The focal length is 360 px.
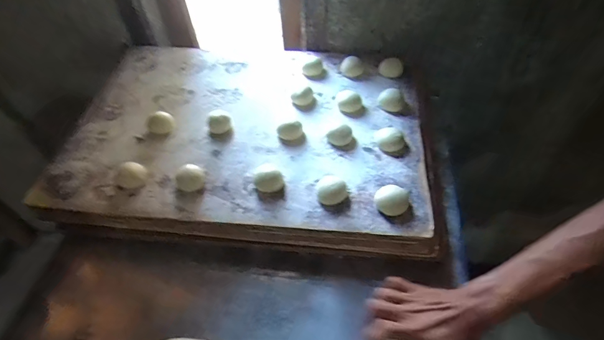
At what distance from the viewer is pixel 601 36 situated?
71.1 centimetres

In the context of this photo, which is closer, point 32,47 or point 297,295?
point 297,295

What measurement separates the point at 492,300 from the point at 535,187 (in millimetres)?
774

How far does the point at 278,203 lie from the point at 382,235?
0.514 feet

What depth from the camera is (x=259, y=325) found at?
490mm

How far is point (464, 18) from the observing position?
70.9 centimetres

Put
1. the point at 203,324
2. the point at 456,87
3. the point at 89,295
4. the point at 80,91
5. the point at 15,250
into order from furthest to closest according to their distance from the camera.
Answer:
the point at 15,250 > the point at 80,91 > the point at 456,87 > the point at 89,295 > the point at 203,324

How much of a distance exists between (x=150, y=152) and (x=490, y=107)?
0.771 metres

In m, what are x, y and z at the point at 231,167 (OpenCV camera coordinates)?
(-0.114, -0.005, 0.593)

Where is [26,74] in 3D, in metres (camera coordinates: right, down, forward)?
(-0.766, -0.266, 1.013)

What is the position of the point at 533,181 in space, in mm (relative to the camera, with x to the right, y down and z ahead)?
(659, 33, 1035)

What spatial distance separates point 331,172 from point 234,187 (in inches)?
6.03

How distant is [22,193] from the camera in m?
1.489

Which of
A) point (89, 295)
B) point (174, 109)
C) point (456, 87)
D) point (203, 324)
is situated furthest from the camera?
point (456, 87)

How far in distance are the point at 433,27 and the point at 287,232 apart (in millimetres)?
506

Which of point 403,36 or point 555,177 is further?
point 555,177

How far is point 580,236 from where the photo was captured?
39.8cm

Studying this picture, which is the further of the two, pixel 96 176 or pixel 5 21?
pixel 5 21

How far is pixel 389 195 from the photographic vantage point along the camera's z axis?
0.523m

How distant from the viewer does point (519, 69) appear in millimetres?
788

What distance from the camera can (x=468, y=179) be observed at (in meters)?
1.078

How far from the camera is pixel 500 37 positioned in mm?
727

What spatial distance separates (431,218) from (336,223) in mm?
133
